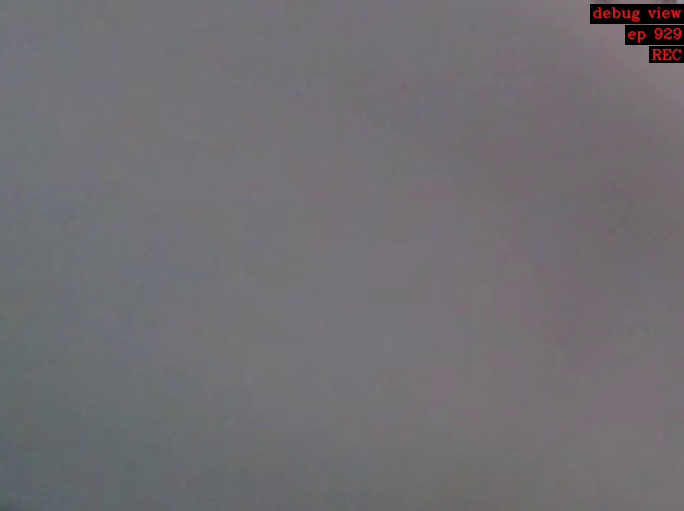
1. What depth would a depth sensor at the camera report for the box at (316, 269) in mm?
76
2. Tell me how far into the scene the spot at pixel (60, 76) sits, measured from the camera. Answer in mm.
68
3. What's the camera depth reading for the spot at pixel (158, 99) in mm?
71
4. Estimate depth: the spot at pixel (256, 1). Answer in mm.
75
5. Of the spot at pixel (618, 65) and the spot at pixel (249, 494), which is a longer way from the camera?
spot at pixel (618, 65)
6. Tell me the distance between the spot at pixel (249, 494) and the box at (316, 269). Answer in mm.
17
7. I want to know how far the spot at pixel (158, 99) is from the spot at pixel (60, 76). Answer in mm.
6
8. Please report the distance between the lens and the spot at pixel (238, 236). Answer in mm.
73
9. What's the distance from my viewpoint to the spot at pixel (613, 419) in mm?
89
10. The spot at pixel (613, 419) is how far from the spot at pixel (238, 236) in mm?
39
